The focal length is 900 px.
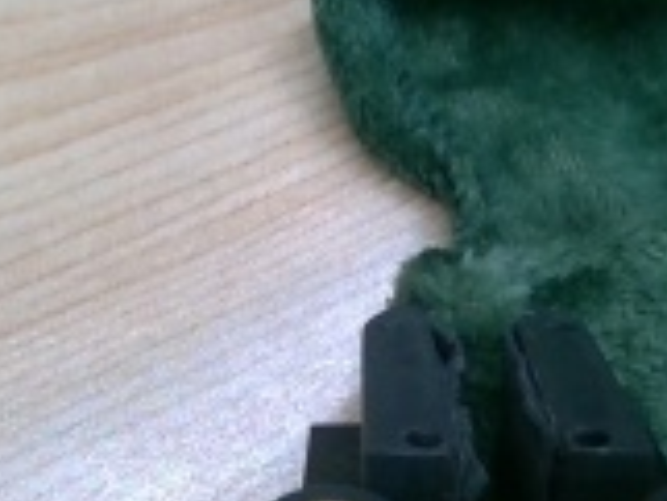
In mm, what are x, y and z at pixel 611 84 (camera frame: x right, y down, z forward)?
(35, -21, 114)

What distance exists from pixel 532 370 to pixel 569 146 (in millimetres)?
36

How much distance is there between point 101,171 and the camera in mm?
125

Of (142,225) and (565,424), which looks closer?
(565,424)

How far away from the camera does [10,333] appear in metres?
0.115

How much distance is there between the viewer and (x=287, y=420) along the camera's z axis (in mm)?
113

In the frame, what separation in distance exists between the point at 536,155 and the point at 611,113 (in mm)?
13

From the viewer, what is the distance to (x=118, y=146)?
4.98 inches

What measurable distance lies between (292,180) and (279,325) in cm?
2.1

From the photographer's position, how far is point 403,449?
74mm

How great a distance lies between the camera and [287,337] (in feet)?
0.386

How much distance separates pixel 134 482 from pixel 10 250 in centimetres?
3.5

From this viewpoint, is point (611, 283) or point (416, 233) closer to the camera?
point (611, 283)

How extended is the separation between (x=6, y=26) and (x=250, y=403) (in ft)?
0.213

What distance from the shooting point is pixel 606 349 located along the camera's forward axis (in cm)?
9.1

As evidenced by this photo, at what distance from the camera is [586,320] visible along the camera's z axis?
0.092 metres

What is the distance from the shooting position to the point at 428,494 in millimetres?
73

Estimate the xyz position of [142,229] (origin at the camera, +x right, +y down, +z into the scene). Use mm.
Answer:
(-25, -3, 122)

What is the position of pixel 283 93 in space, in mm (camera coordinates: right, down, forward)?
(-7, -22, 132)

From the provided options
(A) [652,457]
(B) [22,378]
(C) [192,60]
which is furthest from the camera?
(C) [192,60]

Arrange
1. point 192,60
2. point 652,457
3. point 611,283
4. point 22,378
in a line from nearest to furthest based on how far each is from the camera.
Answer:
point 652,457, point 611,283, point 22,378, point 192,60

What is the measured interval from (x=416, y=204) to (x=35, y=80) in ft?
0.183

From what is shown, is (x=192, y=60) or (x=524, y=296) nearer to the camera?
(x=524, y=296)
